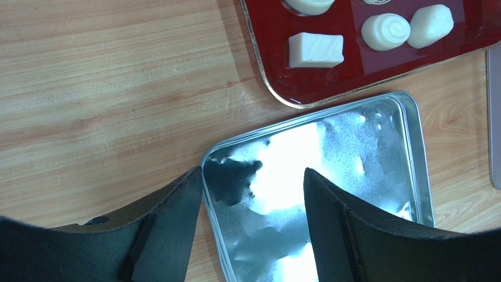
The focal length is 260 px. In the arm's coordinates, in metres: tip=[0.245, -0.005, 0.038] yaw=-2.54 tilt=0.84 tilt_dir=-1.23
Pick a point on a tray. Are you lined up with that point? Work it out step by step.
Tray: pixel (355, 140)
Spot straight below the gripper: (241, 167)
Gap right in the picture: about 0.096 m
Gap up in the picture: about 0.018 m
Picture right, in the arm's axes = (cos(yaw), sin(yaw)) = (cos(-2.54), sin(-2.54)) = (-0.824, -0.566)
Picture up, in the arm's axes = (-sin(yaw), cos(yaw)) = (0.566, -0.824)
Move = gap right * picture right + gap up * picture up = 0.096 * (-0.824, -0.566) + 0.018 * (0.566, -0.824) = (-0.069, -0.069) m
Target = tip + move = (0.245, -0.005) + (-0.069, -0.069) = (0.176, -0.074) m
Distance to move = sqrt((-0.069)^2 + (-0.069)^2) = 0.098 m
Lined up (within 0.02 m)? 0.098 >= 0.02, so no
